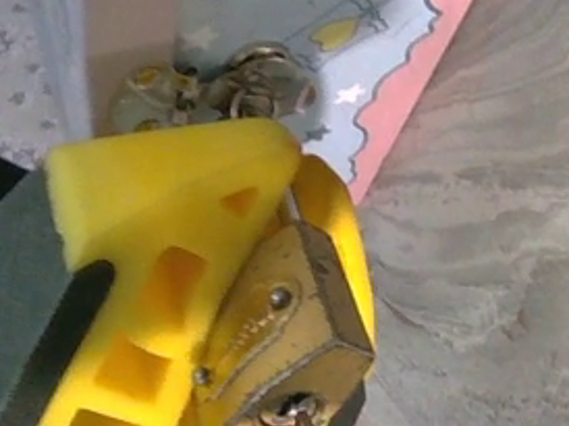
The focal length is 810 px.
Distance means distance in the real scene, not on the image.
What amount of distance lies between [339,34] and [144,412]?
0.250ft

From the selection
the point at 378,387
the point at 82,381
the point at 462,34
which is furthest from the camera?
the point at 378,387

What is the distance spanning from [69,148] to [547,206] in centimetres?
8.5

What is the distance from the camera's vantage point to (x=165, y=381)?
0.121m

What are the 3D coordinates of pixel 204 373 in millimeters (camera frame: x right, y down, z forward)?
(-11, 23, 120)

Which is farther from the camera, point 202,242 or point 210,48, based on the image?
point 210,48

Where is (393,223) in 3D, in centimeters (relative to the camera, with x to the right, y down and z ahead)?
(3.0, 0.3, 21.9)

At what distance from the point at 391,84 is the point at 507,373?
0.069 m

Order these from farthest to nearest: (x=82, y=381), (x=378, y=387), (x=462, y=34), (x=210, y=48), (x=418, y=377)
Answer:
(x=378, y=387) → (x=418, y=377) → (x=462, y=34) → (x=210, y=48) → (x=82, y=381)

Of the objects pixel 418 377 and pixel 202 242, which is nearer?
pixel 202 242

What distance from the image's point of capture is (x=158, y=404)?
120 millimetres

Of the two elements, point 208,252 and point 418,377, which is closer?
point 208,252

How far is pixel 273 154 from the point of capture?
0.126m

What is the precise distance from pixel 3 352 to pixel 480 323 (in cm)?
10.7

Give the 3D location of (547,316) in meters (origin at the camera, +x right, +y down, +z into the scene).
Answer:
(0.052, 0.021, 0.157)

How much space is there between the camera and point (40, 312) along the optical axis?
113 millimetres

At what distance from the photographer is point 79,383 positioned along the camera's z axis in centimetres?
11.4

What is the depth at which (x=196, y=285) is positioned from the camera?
122 mm

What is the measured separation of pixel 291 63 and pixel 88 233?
5.7cm

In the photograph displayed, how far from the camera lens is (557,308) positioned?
15.2cm

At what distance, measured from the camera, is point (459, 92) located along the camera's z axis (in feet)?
0.561

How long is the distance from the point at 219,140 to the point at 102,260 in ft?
0.094

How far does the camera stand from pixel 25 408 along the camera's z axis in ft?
0.362
